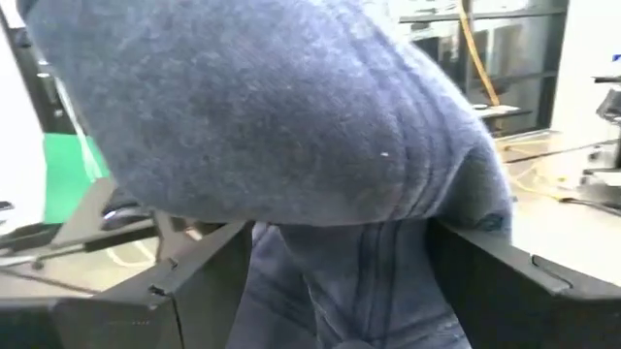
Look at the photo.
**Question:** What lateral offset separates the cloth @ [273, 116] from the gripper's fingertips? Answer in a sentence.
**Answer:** With respect to the gripper tips, the lateral displacement of the cloth @ [273, 116] is 20 mm to the left.

